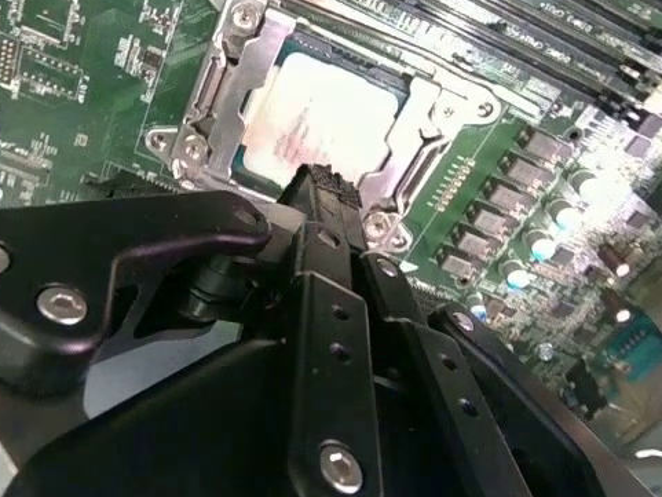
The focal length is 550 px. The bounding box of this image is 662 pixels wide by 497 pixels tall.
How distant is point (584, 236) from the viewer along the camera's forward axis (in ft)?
0.68

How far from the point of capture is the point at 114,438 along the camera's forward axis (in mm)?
60

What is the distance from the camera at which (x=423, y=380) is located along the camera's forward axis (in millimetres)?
89

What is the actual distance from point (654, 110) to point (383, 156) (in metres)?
0.08

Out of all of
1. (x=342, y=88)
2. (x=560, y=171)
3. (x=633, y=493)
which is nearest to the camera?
(x=633, y=493)

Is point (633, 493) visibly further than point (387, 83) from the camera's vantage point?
No

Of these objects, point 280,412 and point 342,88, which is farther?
point 342,88

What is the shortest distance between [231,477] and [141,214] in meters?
0.05

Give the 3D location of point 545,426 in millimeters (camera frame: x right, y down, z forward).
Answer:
(38, 31, 100)

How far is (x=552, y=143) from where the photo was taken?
0.593 ft

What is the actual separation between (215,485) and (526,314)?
190mm

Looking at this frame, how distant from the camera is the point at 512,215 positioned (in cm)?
20.2

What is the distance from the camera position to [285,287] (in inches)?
4.05

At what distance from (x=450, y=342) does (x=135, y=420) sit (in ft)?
0.20

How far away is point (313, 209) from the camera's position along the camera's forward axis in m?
0.13

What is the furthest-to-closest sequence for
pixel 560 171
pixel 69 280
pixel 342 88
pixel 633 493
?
1. pixel 560 171
2. pixel 342 88
3. pixel 633 493
4. pixel 69 280

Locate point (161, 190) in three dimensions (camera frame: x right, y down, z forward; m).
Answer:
(-0.061, -0.021, 0.193)

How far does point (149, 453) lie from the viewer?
0.06 meters

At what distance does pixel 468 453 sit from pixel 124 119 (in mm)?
154

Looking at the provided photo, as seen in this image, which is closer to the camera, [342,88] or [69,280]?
[69,280]

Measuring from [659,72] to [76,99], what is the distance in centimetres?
18.0

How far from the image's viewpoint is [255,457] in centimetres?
6.7

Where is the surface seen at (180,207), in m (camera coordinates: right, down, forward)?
(-0.028, -0.008, 0.099)
